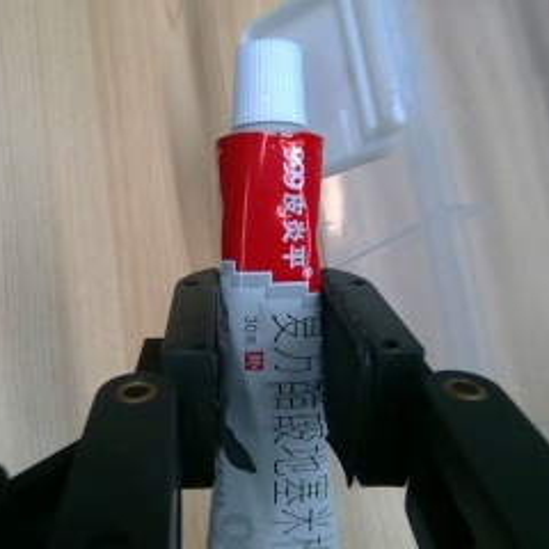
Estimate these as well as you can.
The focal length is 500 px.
How wide must the gripper open to fit around the ribbed white screw cap, in millimetres?
Roughly 13 millimeters.
If you measured straight from the tube at pixel <273, 511> to the ribbed white screw cap at pixel <271, 104> with a ruler, what would you get, in millimetres?
Around 77 millimeters, point to point.
